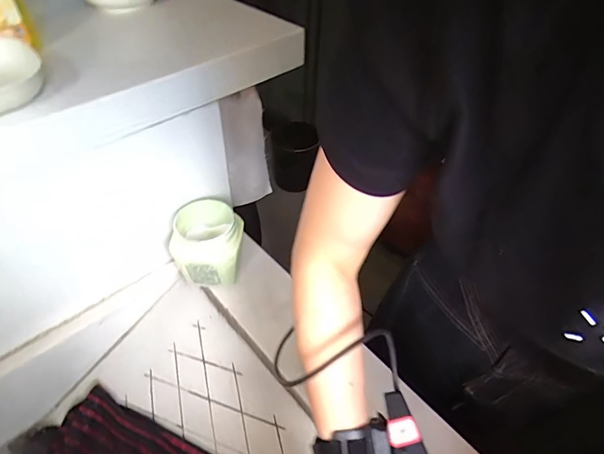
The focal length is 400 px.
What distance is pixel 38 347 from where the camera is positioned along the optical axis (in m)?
0.504

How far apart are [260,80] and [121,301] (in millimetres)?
366

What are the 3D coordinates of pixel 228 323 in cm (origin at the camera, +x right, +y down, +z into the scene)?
(-10.7, 13.8, 57.5)

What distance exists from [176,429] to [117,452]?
9.0 centimetres

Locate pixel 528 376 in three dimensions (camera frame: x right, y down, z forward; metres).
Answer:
(0.212, 0.140, 0.390)

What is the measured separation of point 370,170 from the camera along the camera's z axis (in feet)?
0.872

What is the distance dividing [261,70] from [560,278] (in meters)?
0.433

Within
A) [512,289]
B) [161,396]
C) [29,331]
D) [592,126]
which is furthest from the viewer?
[161,396]

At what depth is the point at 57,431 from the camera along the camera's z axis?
0.567 meters

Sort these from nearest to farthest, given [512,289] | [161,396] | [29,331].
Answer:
[512,289] < [29,331] < [161,396]

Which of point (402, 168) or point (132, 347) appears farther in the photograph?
point (132, 347)

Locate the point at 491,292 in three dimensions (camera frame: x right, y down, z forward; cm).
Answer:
(12.5, 4.4, 27.4)

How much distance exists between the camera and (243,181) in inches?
26.86

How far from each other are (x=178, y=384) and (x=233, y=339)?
99mm

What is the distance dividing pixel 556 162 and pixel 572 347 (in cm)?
10.0

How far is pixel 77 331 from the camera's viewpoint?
52.9 centimetres

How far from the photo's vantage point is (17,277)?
17.66 inches

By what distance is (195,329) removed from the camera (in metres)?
0.589

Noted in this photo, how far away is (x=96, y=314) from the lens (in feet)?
1.787

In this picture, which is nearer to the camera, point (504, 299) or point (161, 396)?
point (504, 299)

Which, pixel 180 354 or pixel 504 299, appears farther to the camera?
pixel 180 354

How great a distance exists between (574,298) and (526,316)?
5.2 cm

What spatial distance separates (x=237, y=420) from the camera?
517 mm
